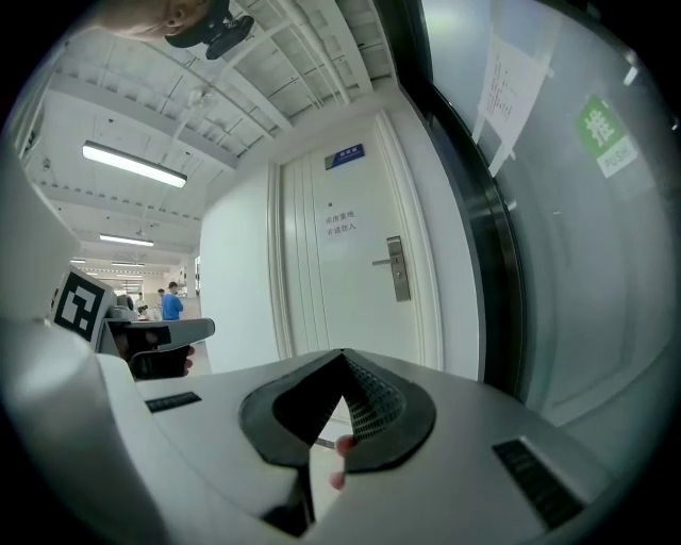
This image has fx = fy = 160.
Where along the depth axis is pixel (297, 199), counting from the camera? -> 1094 millimeters
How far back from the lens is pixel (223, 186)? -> 1562 millimeters
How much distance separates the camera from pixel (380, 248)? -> 838 millimeters
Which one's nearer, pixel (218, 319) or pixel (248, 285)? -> Pixel (248, 285)
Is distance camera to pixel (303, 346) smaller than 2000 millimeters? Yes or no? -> Yes
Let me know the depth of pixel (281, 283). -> 1067 millimeters
